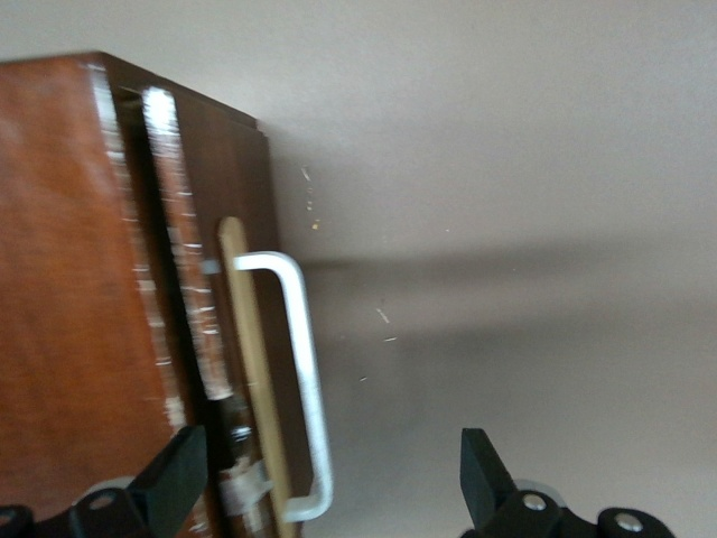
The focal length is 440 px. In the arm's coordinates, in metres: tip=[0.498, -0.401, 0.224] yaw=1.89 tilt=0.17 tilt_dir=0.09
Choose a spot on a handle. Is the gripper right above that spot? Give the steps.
Handle: at (303, 509)
Spot straight below the gripper: (360, 277)
Error right in the image ~ -0.029 m
Error up in the image ~ -0.093 m
Image right, in the arm's axes = (cos(yaw), sin(yaw)) = (cos(1.89), sin(1.89)) = (-0.314, 0.949)
Image up, in the arm's axes = (-sin(yaw), cos(yaw)) = (-0.949, -0.314)
Move = error right * image right + error up * image up = -0.029 * (-0.314, 0.949) + (-0.093) * (-0.949, -0.314) = (0.097, 0.002) m
New position = tip + move = (0.498, -0.401) + (0.097, 0.002) = (0.595, -0.399) m
Distance to move = sqrt(0.097**2 + 0.002**2) = 0.097 m
Lined up (within 0.02 m)? 0.097 >= 0.02, so no
